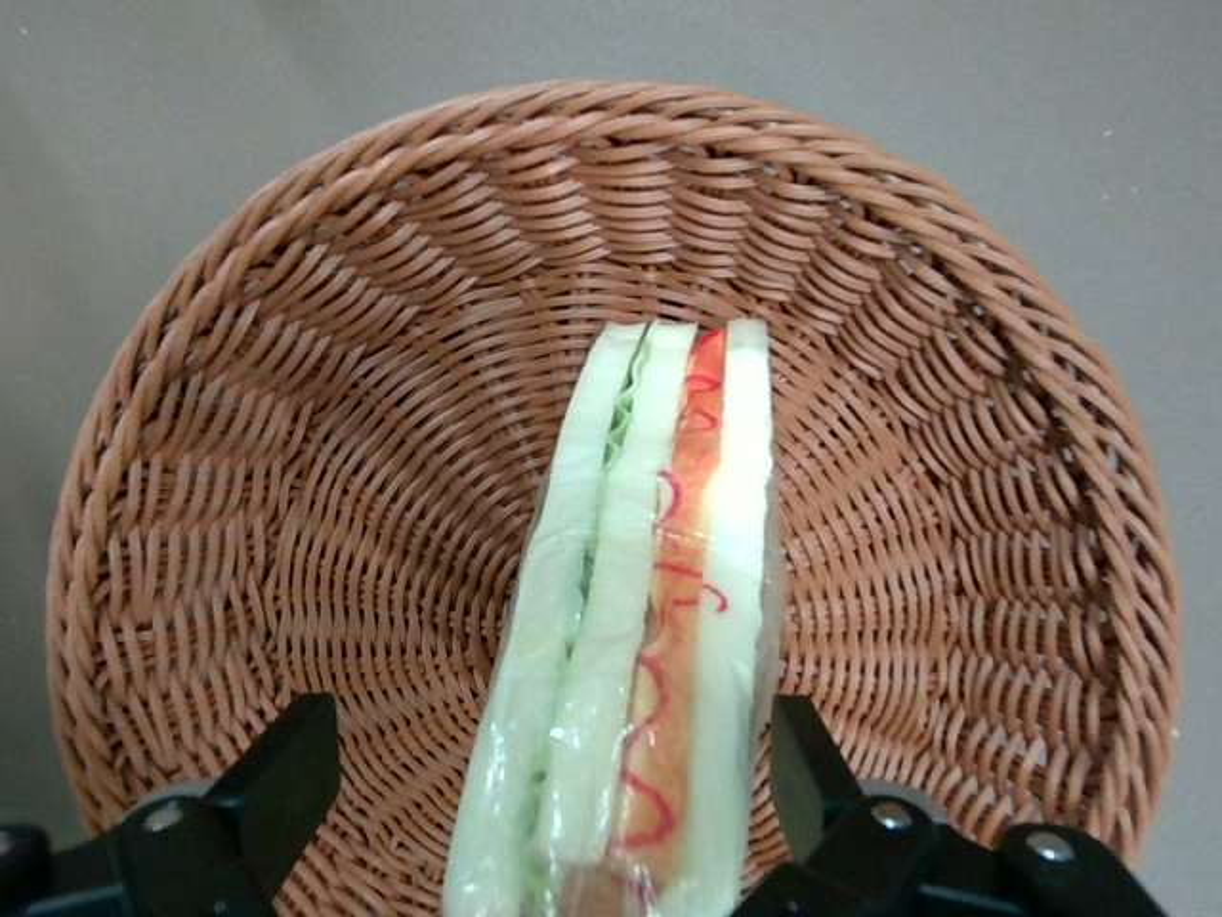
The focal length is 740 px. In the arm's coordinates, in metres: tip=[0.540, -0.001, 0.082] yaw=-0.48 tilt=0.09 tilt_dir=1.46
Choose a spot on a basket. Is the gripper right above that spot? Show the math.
Basket: pixel (312, 457)
Spot straight below the gripper: (561, 705)
Error right in the image ≈ -0.085 m
Error up in the image ≈ 0.051 m
Image right, in the arm's axes = (cos(yaw), sin(yaw)) = (cos(-0.48), sin(-0.48)) = (0.887, -0.462)
Image up, in the arm's axes = (-sin(yaw), cos(yaw)) = (0.462, 0.887)
Move = error right × image right + error up × image up = -0.085 × (0.887, -0.462) + 0.051 × (0.462, 0.887) = (-0.052, 0.085) m
New position = tip + move = (0.540, -0.001) + (-0.052, 0.085) = (0.488, 0.084) m
Length of the move = √((-0.052)² + 0.085²) = 0.100 m
Lined up (within 0.02 m)? 0.100 ≥ 0.02, so no
